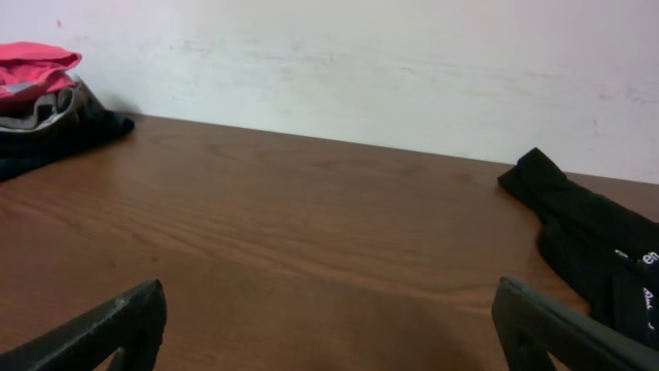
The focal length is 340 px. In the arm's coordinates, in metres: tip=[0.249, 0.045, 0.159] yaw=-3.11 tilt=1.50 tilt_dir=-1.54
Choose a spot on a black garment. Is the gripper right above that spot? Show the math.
Black garment: pixel (598, 240)
Where the gripper would land: below the image
Gap right in the image ~ 0.323 m
Gap up in the image ~ 0.247 m
Image right, in the arm's axes = (cos(yaw), sin(yaw)) = (cos(-3.11), sin(-3.11)) = (-1.000, -0.032)
Image up, in the arm's axes = (-sin(yaw), cos(yaw)) = (0.032, -1.000)
Move = gap right * image right + gap up * image up = 0.323 * (-1.000, -0.032) + 0.247 * (0.032, -1.000) = (-0.315, -0.257) m
New position = tip + move = (0.249, 0.045) + (-0.315, -0.257) = (-0.066, -0.212) m
Length of the move = sqrt((-0.315)**2 + (-0.257)**2) = 0.407 m
Lined up (within 0.02 m)? 0.407 >= 0.02, so no
